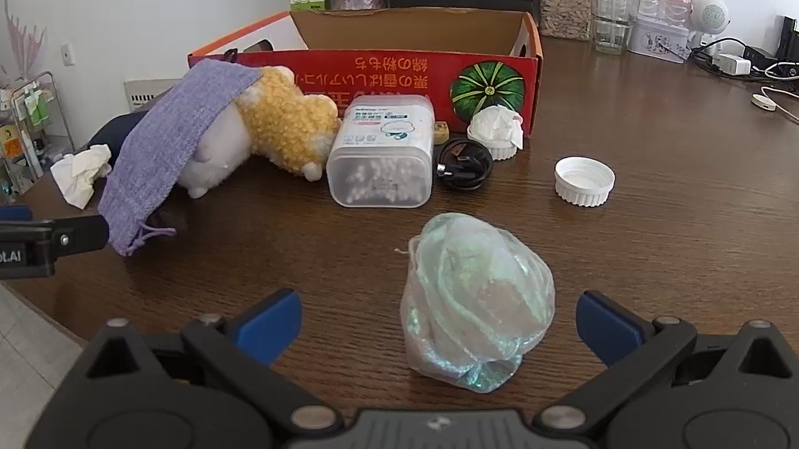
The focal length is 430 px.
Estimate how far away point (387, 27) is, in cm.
53.3
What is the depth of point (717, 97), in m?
0.494
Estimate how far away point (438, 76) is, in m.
0.330
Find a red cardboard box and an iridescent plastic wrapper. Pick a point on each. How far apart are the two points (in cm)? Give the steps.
Red cardboard box: pixel (466, 59), depth ~ 31.8 cm
Iridescent plastic wrapper: pixel (479, 294), depth ~ 13.7 cm
Offset in the image plane ~ 13.7 cm
Depth offset = 31.8 - 13.7 = 18.1 cm
Distance = sqrt(offset in the image plane**2 + depth offset**2) = sqrt(13.7**2 + 18.1**2) = 22.7 cm
